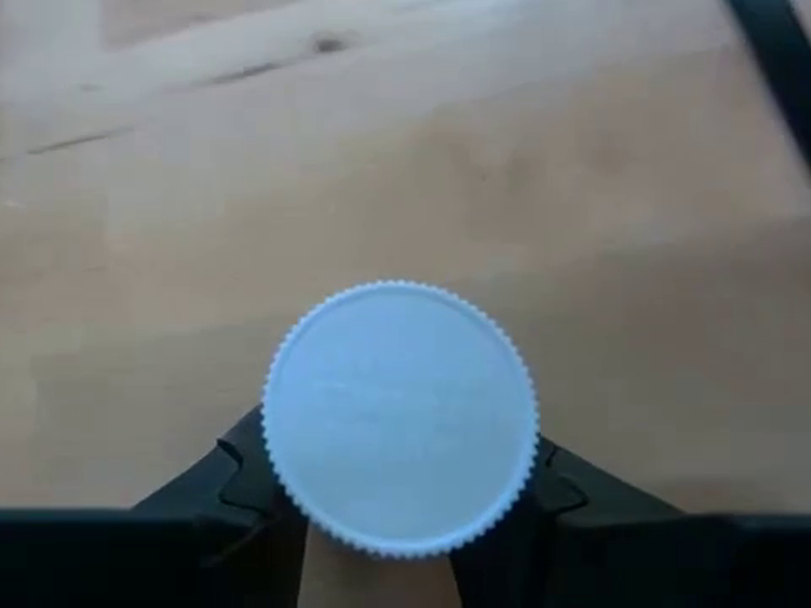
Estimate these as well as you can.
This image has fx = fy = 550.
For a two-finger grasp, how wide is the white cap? It measures about 0.030 meters.
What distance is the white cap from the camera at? 0.059 meters or so.
